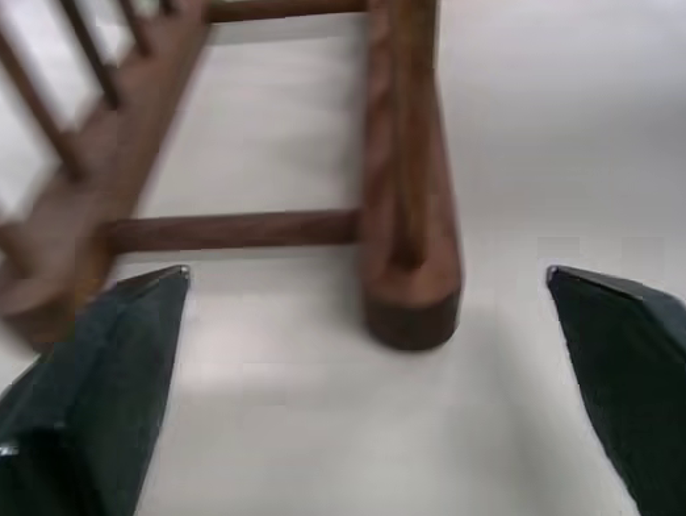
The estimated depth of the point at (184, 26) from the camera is 21.3 centimetres.
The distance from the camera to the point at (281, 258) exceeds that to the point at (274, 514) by 4.4 centimetres.
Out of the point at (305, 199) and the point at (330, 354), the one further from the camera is the point at (305, 199).
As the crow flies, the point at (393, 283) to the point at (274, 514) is 5.2 centimetres.
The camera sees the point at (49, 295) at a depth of 12.0 centimetres.
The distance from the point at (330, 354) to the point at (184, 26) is 16.2 centimetres.
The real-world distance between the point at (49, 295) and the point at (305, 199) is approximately 7.3 centimetres.
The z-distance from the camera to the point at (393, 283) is 11.6 centimetres.
